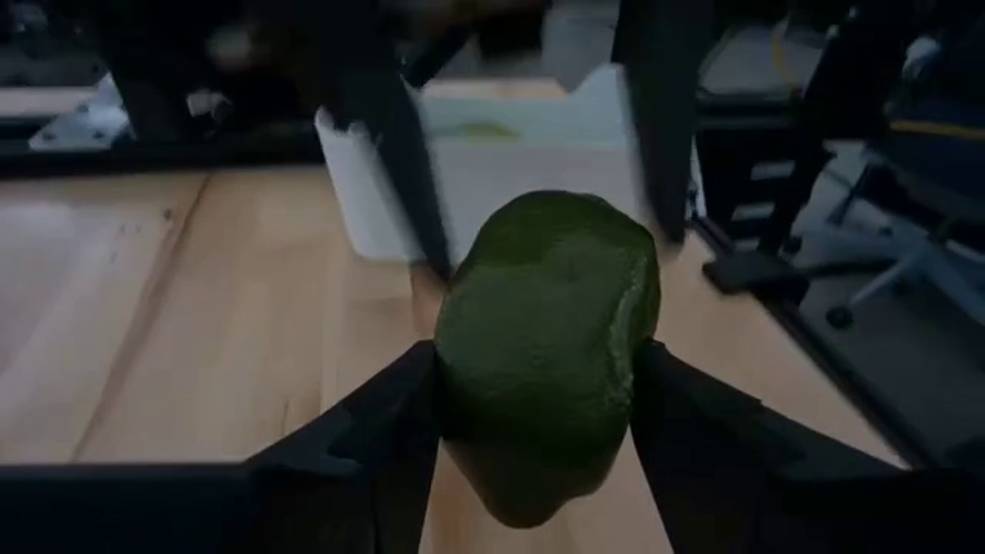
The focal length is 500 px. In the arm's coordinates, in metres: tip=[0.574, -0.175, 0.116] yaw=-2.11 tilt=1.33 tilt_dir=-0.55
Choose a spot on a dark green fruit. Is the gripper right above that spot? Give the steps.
Dark green fruit: at (545, 347)
Where the gripper would land: (542, 368)
Error right in the picture: about -0.002 m
Error up in the picture: about -0.009 m (measured parallel to the ground, though from here the point appears above the landing spot)
Picture right, in the arm's axes = (cos(yaw), sin(yaw)) = (cos(-2.11), sin(-2.11)) = (-0.513, -0.858)
Picture up, in the arm's axes = (-sin(yaw), cos(yaw)) = (0.858, -0.513)
Move = error right * picture right + error up * picture up = -0.002 * (-0.513, -0.858) + (-0.009) * (0.858, -0.513) = (-0.007, 0.006) m
Goal = tip + move = (0.574, -0.175) + (-0.007, 0.006) = (0.567, -0.169) m
Distance to move = sqrt((-0.007)^2 + 0.006^2) = 0.009 m
Lined up (within 0.02 m)? 0.009 < 0.02, so yes
